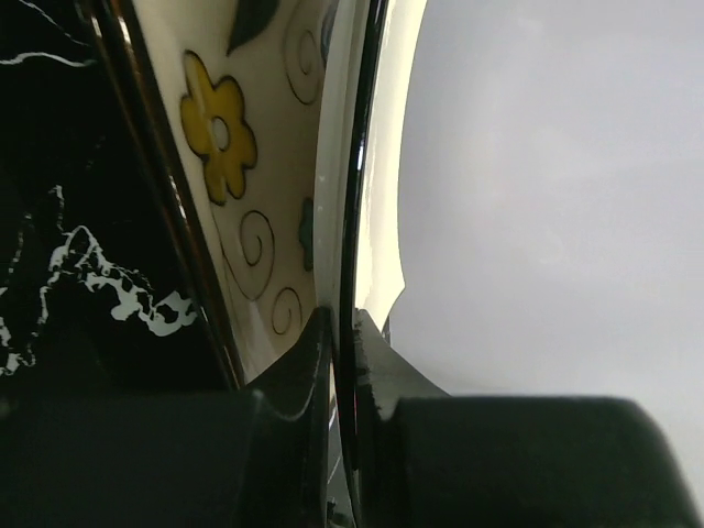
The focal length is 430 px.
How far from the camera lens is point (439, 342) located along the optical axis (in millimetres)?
430

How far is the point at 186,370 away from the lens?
17.5cm

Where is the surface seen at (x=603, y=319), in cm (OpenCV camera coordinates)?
(21.1, 4.4, 36.0)

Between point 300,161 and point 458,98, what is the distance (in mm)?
195

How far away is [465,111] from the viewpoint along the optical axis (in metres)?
0.344

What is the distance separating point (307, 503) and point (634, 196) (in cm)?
34.6

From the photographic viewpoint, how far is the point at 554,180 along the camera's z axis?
1.104 ft

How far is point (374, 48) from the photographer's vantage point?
3.19 inches

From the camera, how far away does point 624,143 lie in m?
0.310

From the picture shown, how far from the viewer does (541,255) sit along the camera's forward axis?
361 mm

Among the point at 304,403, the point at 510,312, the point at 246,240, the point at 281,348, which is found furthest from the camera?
the point at 510,312

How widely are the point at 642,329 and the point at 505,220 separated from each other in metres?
0.143

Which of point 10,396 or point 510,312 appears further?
point 510,312

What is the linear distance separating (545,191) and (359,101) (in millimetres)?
300

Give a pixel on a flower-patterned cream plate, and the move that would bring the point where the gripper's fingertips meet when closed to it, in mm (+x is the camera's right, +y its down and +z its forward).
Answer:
(248, 176), offset (-39, -55, 16)

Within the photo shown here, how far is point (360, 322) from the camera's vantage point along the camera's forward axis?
12.9 cm

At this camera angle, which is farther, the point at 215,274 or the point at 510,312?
the point at 510,312

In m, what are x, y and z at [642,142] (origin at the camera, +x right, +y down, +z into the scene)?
(0.208, -0.090, 0.305)
